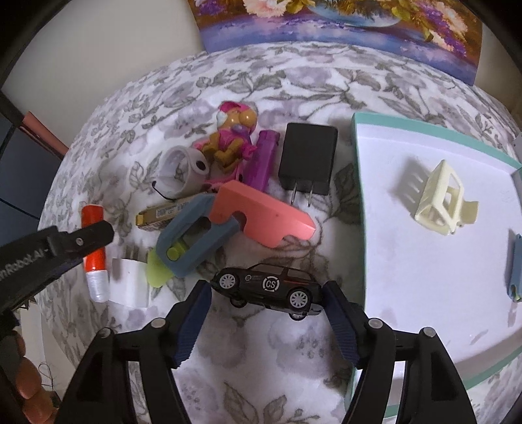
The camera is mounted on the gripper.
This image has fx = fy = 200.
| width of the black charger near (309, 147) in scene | 4 cm |
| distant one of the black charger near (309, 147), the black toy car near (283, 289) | the black charger |
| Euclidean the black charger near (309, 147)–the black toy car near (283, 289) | 10 cm |
